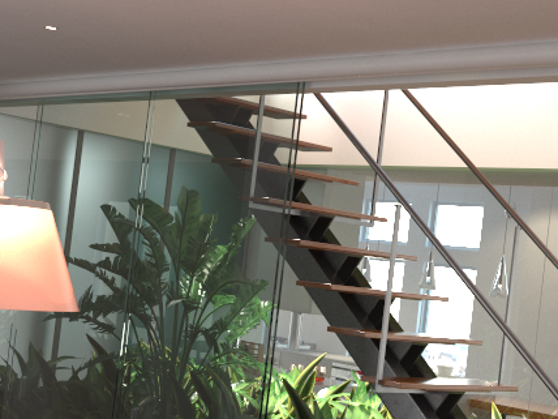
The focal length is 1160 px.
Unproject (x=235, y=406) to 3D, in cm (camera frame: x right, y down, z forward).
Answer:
(-17, 78, 456)

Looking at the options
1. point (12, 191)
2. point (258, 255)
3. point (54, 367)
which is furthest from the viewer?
point (12, 191)

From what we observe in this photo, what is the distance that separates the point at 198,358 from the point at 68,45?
1.38 m

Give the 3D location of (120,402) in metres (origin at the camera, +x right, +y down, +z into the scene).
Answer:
(-0.70, 0.86, 5.07)

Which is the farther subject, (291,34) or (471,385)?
(471,385)

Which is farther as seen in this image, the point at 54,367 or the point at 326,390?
the point at 326,390

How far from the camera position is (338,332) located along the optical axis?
4.56 m

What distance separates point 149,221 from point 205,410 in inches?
35.6

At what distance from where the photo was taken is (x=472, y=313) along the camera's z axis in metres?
6.81

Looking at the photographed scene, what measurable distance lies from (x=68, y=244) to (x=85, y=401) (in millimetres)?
762

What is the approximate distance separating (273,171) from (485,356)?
2660 mm

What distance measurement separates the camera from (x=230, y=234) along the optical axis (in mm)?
4698

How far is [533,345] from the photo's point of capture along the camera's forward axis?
6.50 meters

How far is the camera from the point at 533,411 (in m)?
6.45

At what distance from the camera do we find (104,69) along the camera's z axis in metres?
5.14

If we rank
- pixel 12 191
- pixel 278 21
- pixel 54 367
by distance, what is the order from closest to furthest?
pixel 278 21 → pixel 54 367 → pixel 12 191

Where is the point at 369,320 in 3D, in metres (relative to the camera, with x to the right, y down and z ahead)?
(0.38, 0.47, 4.88)

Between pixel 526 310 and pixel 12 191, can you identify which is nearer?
pixel 12 191

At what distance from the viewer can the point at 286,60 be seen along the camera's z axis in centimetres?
445

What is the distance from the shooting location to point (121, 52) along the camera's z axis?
466cm

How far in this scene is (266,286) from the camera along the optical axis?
4.51 metres

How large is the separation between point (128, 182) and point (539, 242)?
5.93ft

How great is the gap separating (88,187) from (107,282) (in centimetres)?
50
